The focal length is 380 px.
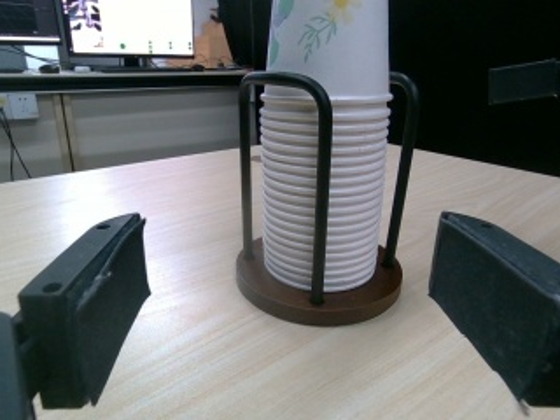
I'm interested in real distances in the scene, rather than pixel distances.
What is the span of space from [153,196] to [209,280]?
0.180m

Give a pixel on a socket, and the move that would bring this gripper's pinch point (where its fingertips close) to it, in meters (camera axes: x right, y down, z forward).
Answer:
(7, 105), offset (-0.919, -0.359, 1.093)

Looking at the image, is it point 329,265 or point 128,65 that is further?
point 128,65

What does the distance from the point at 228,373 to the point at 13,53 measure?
1878mm

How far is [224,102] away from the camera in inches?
70.30

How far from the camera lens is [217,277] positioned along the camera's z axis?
252mm

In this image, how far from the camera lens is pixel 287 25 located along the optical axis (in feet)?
0.608

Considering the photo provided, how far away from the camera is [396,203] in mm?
235

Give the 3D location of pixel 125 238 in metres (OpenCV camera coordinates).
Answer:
(-0.032, 0.006, 0.077)

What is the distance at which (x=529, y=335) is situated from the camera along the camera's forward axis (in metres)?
0.066

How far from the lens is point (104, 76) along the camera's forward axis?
135.6 centimetres

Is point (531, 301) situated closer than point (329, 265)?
Yes

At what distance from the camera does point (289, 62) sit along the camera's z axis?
18.8cm

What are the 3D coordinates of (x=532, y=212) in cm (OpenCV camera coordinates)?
(24.9, 0.3, 39.2)

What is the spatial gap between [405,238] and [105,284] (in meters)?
0.287

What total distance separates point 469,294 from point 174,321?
0.166 metres

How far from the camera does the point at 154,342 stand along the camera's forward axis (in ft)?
0.627

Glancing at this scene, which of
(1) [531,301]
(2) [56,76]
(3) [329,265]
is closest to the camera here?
(1) [531,301]
